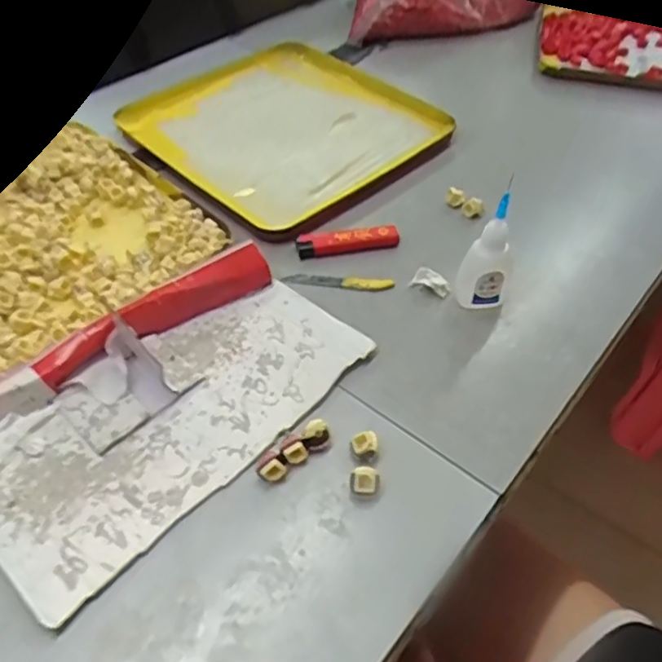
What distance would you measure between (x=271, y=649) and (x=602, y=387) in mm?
1024

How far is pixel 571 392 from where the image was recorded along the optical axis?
0.375m

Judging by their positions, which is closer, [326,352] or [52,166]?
[326,352]

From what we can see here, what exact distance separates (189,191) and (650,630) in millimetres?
478

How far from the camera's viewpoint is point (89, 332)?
0.377m

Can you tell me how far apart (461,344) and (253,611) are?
0.211m

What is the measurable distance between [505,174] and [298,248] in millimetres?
571

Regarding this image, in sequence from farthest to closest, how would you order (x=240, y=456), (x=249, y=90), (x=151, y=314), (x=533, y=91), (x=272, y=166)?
1. (x=533, y=91)
2. (x=249, y=90)
3. (x=272, y=166)
4. (x=151, y=314)
5. (x=240, y=456)

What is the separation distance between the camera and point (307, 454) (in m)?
0.346

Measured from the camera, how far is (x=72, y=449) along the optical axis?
352 millimetres

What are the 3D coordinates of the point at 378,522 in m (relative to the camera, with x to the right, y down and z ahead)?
(0.026, 0.102, 0.328)

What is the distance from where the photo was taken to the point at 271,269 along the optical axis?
1.491 feet

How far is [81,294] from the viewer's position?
42.1 centimetres

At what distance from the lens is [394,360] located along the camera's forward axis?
15.57 inches

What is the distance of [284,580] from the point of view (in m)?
0.307

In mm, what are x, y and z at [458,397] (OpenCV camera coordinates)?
(79, 41, 380)

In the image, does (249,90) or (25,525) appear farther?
(249,90)

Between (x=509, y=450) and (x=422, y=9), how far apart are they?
53.2 cm

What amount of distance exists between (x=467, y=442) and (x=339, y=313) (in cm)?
12.2

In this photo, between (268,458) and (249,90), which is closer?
(268,458)

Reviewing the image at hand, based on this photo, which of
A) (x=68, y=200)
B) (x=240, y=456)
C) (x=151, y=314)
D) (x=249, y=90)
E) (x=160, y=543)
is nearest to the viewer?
(x=160, y=543)

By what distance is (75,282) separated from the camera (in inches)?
16.83

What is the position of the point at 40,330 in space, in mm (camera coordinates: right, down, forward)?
(-184, 0, 389)
